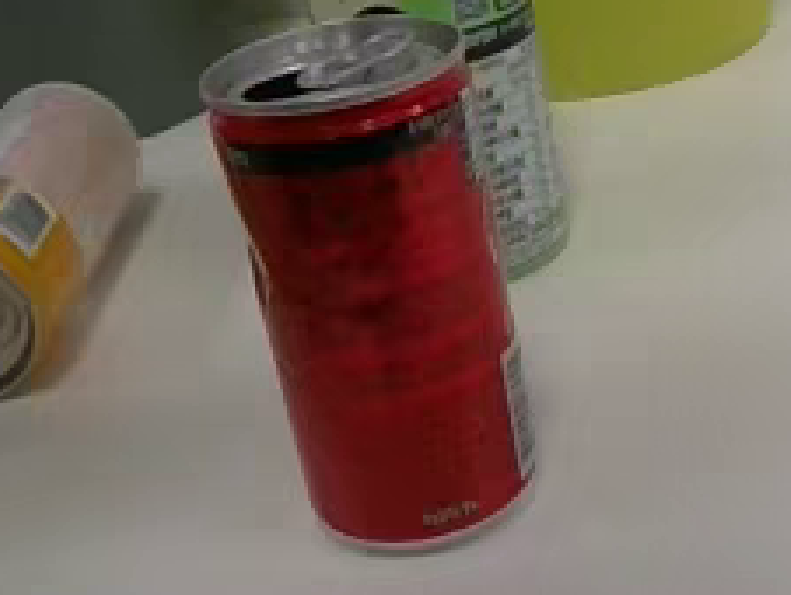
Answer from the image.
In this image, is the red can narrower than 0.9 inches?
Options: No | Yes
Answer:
No
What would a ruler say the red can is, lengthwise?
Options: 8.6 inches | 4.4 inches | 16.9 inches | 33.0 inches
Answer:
4.4 inches
